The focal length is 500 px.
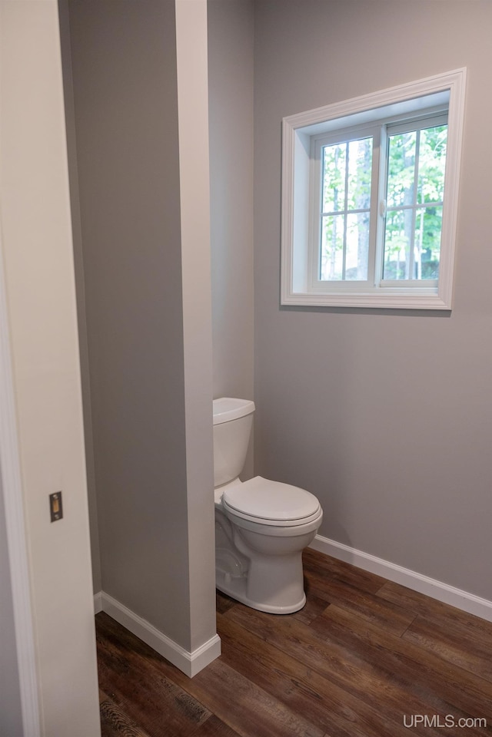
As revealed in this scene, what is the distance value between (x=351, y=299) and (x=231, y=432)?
85 cm

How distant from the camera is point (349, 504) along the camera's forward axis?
2531 mm

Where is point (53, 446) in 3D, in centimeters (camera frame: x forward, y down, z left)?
(100, 16, 38)

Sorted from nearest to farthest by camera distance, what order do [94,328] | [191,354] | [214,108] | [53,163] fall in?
1. [53,163]
2. [191,354]
3. [94,328]
4. [214,108]

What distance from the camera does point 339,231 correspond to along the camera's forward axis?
2600 mm

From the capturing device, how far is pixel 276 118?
254cm

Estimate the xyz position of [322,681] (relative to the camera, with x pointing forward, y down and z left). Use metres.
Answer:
(1.79, 1.12, -0.27)

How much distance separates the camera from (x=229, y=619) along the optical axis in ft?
7.04

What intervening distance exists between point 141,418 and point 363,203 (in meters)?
1.53

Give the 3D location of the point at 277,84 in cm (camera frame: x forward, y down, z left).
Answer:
(251, -142, -16)

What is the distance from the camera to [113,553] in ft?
6.97

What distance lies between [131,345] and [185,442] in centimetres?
43

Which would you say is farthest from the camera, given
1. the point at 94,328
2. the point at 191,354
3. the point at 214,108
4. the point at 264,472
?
the point at 264,472

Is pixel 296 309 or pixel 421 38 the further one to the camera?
pixel 296 309

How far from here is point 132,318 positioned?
183cm

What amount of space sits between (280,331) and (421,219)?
0.88 m

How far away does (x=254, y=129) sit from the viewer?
2.65m

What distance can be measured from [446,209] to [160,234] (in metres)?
1.18

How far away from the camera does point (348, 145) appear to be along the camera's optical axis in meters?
2.51

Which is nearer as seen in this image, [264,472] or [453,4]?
[453,4]

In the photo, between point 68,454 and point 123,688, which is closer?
point 68,454

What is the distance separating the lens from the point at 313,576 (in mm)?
2441

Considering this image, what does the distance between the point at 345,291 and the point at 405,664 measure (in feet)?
5.46
